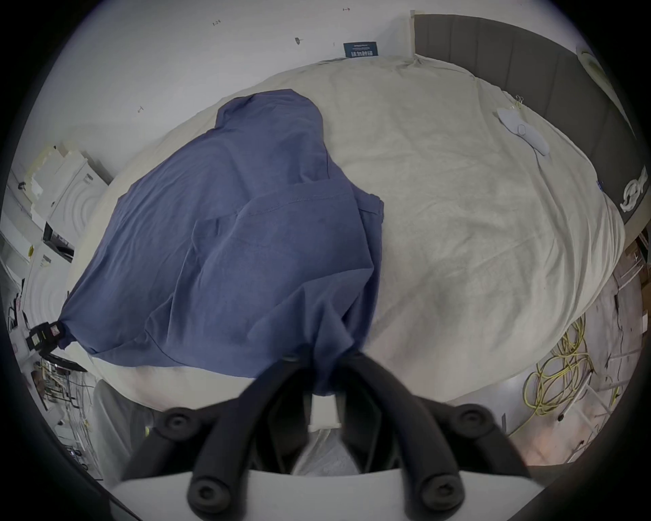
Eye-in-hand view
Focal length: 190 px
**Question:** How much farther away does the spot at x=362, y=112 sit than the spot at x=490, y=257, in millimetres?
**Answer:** Along the optical axis, the spot at x=362, y=112 lies beyond the spot at x=490, y=257 by 123 mm.

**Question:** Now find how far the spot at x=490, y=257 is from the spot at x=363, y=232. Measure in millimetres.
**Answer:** The direct distance between the spot at x=363, y=232 and the spot at x=490, y=257 works out to 119 mm.

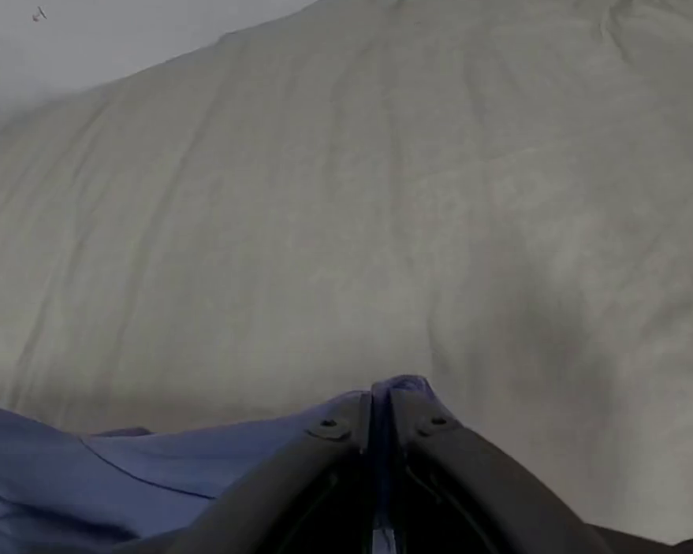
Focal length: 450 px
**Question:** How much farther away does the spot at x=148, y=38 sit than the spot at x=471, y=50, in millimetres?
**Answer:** Along the optical axis, the spot at x=148, y=38 lies beyond the spot at x=471, y=50 by 454 mm.

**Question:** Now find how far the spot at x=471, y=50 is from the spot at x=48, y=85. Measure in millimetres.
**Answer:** The direct distance between the spot at x=48, y=85 and the spot at x=471, y=50 works out to 1235 mm.

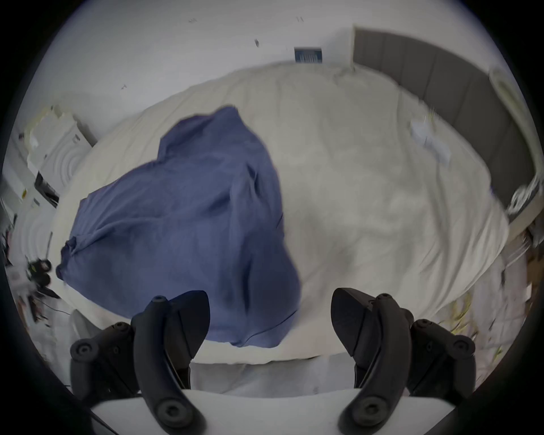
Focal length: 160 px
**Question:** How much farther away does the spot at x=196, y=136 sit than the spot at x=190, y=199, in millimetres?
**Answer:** Along the optical axis, the spot at x=196, y=136 lies beyond the spot at x=190, y=199 by 65 mm.

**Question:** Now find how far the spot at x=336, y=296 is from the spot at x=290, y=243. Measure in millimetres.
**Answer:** The direct distance between the spot at x=290, y=243 and the spot at x=336, y=296 works out to 103 mm.

